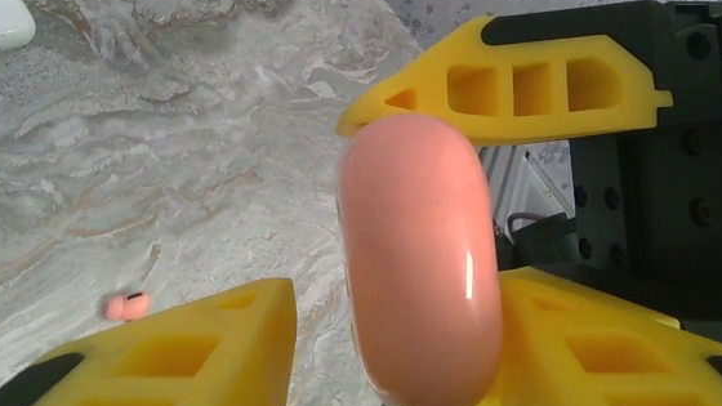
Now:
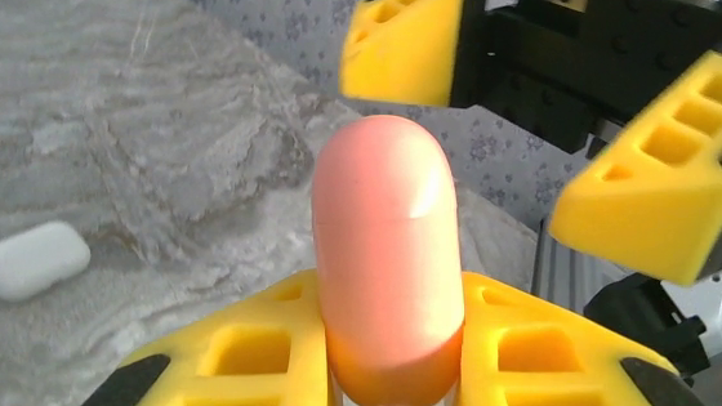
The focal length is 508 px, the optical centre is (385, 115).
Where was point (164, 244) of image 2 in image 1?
[121, 40]
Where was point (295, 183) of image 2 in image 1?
[273, 14]
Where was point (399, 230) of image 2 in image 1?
moved
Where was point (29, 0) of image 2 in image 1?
out of view
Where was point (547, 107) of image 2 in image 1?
moved
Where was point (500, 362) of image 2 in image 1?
on the gripper
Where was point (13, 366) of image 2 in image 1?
out of view
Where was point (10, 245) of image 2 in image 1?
out of view
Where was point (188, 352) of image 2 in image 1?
on the gripper
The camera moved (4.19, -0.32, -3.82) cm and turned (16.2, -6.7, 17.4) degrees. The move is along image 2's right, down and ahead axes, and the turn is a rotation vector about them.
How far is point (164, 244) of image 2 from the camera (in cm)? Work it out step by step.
In image 1: (121, 40)
Lens distortion: small
Corrected for the turn = (121, 40) rotated by (-16.2, 6.7, -17.4) degrees = (199, 254)
Disparity in x = 199 − 164 = 35 px
Pixels from centre = 199 − 385 = -186 px
Depth = (focal length × move right − pixels from centre × move ahead) / disparity = (508 × 4.19 − (-186) × (-3.82)) / 35 = (2128.52 − 710.52) / 35 = 1418 / 35 = 40.5 cm
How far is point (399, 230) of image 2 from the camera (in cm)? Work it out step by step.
In image 1: it moved, so can't triangulate
Depth by eye ≈ 6.5 cm
